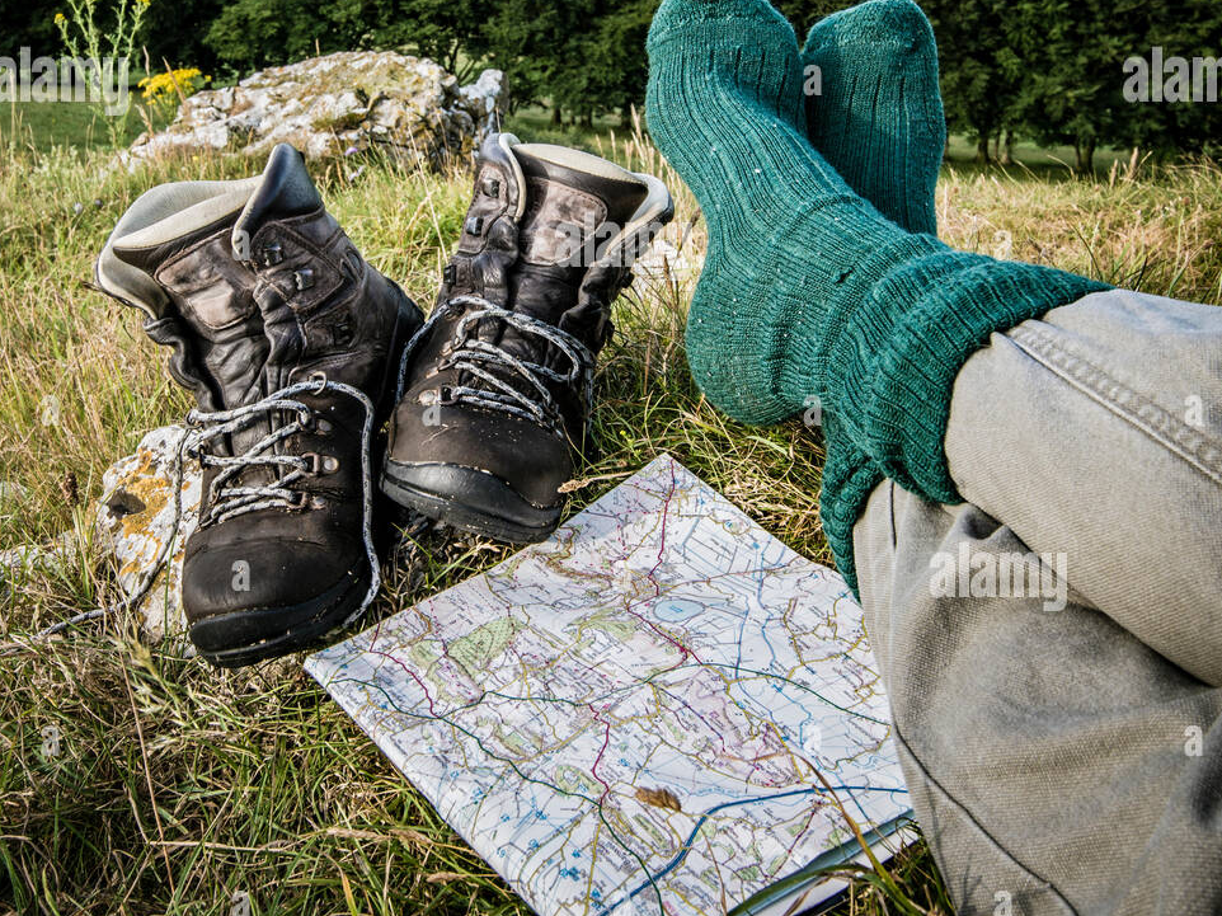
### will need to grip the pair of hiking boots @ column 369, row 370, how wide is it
12.2 inches

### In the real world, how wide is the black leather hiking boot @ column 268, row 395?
4.0 inches

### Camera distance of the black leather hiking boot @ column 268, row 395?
27.8 inches

